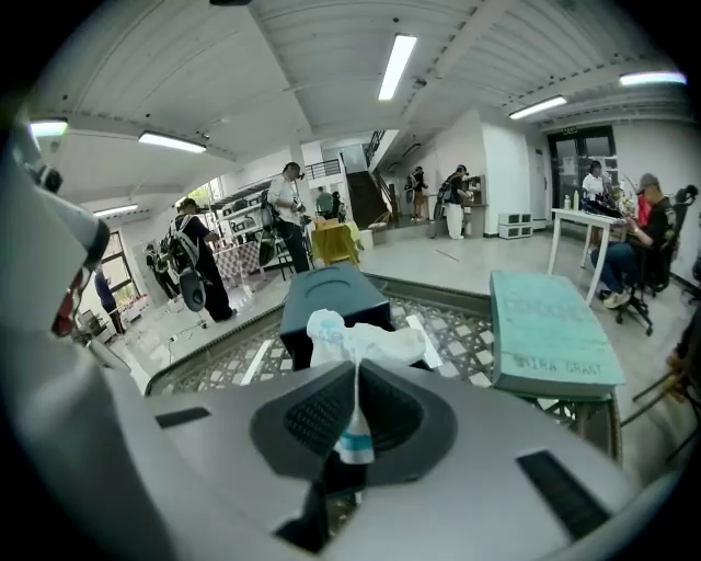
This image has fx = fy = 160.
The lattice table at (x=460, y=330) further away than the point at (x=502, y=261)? no
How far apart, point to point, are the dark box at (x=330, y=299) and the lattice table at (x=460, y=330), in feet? They're about 0.7 feet apart.
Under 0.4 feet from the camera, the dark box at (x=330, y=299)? no
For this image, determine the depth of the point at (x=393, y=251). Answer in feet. 10.4 feet or so.
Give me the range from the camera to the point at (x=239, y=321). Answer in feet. The point at (x=239, y=321) sits about 5.6 feet away.
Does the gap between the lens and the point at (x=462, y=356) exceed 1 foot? no
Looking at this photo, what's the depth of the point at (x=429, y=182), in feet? It's roughly 14.4 feet from the lens.
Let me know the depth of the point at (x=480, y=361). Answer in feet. 0.6 feet.
